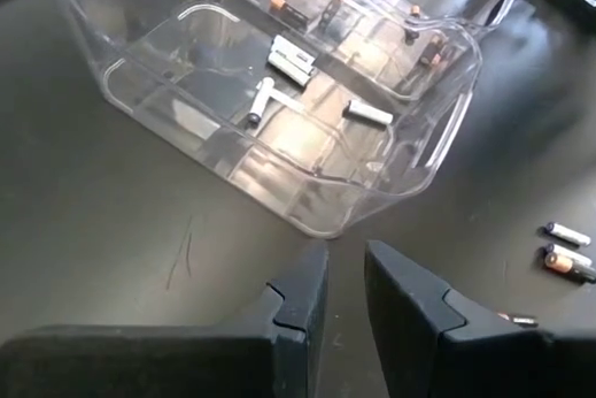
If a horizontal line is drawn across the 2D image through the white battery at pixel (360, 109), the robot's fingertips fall below it.
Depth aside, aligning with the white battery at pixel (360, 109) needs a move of 3.3cm to the right and 1.3cm up.
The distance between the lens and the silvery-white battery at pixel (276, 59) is 32.7cm.
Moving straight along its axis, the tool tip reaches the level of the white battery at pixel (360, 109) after 24.3cm.
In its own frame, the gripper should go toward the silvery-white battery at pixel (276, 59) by 4.2cm to the left and 5.6cm up.
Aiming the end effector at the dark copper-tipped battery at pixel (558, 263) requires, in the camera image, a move down.
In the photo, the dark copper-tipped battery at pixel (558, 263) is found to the right of the gripper.
